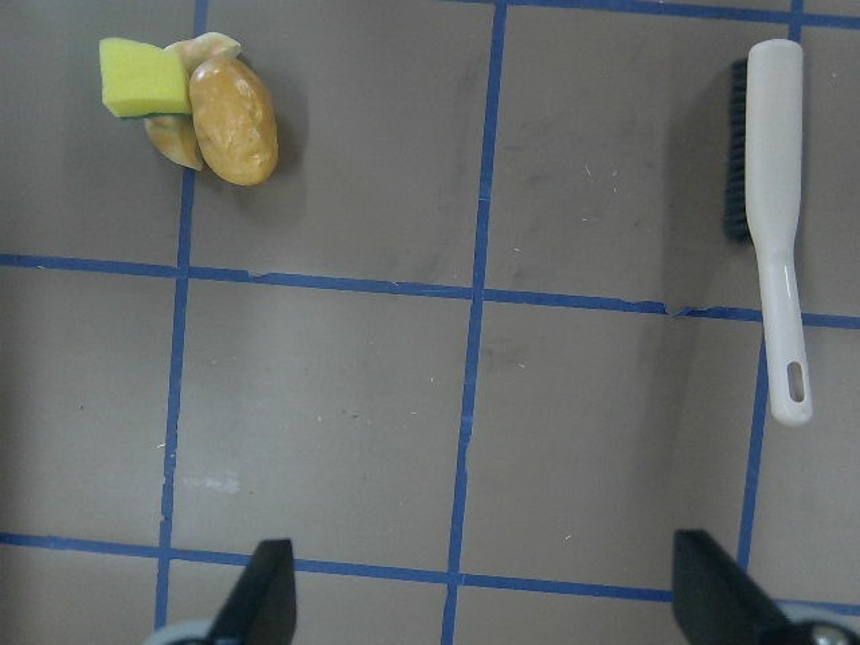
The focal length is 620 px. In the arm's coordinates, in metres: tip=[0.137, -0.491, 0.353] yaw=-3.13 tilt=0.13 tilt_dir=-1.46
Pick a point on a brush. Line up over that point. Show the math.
Brush: pixel (762, 187)
Where the gripper would land: (457, 403)
Error right in the picture ≈ 0.221 m
Error up in the picture ≈ 0.158 m
Picture right, in the arm's axes = (cos(yaw), sin(yaw)) = (cos(-3.13), sin(-3.13)) = (-1.000, -0.012)
Picture up, in the arm's axes = (-sin(yaw), cos(yaw)) = (0.012, -1.000)
Move = error right × picture right + error up × picture up = 0.221 × (-1.000, -0.012) + 0.158 × (0.012, -1.000) = (-0.219, -0.161) m
Target = tip + move = (0.137, -0.491) + (-0.219, -0.161) = (-0.082, -0.652) m
Distance to move = √((-0.219)² + (-0.161)²) = 0.272 m
Lined up already (within 0.02 m)? 0.272 ≥ 0.02, so no
